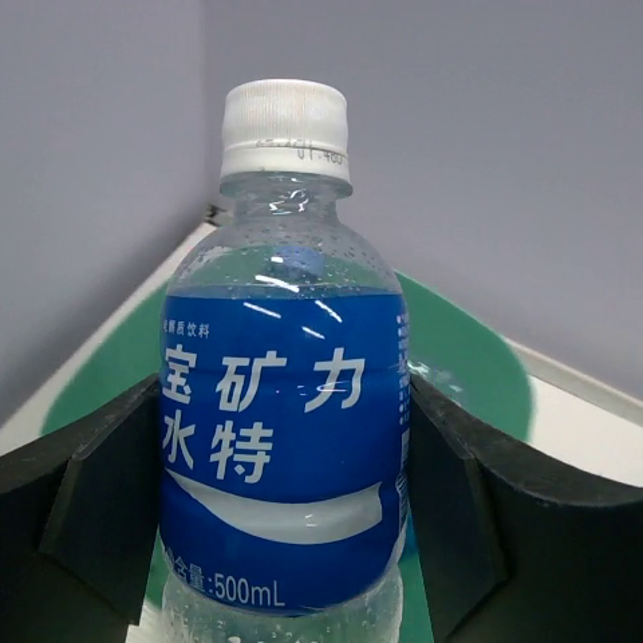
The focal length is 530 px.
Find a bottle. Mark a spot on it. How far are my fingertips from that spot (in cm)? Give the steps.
Where the fingertips would meet: at (288, 386), depth ≈ 14.9 cm
Bottle: at (286, 378), depth ≈ 10.0 cm
Ahead = object depth - fingertip depth = 10.0 - 14.9 = -4.9 cm
Right of the fingertips ≈ 0.1 cm
Down from the fingertips ≈ -0.7 cm
Straight-line distance = √(ahead² + right² + down²) = √((-4.9)² + 0.1² + (-0.7)²) = 5.0 cm
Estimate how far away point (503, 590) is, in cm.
7.2
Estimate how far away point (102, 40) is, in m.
0.441
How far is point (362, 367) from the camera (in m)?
0.105
